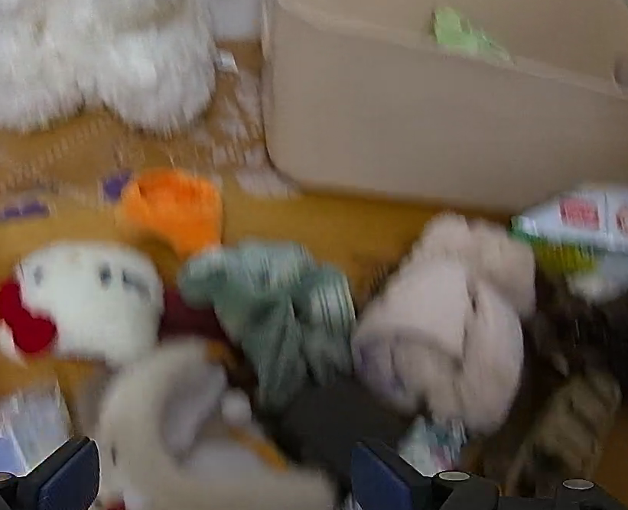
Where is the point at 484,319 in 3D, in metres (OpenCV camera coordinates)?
(0.070, 0.025, 0.225)

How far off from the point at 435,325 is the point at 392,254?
10.6 centimetres

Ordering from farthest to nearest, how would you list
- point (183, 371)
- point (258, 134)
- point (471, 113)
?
point (258, 134) → point (471, 113) → point (183, 371)

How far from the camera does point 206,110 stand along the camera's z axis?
387 millimetres

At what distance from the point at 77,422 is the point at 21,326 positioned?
1.91 inches

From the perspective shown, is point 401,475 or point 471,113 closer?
point 401,475

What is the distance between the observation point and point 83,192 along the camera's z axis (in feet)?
1.064

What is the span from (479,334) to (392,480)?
122mm

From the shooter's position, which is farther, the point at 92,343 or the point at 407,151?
the point at 407,151

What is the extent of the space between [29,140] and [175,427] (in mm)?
255

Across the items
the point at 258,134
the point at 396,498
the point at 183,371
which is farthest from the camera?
the point at 258,134

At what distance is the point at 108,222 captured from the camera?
0.311 meters

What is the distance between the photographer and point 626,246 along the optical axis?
0.256 m

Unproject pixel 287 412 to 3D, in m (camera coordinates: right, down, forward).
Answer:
(-0.009, 0.062, 0.219)

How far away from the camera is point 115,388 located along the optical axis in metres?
0.197

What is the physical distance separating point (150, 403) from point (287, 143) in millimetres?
171

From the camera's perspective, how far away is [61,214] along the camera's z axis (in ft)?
1.016

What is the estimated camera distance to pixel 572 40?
16.20 inches

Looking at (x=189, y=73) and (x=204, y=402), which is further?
(x=189, y=73)

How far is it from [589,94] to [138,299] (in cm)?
24.0

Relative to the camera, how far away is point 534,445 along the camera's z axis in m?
0.211

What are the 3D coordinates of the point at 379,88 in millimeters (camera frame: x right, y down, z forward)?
(33, -79, 262)

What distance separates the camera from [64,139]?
35.3cm
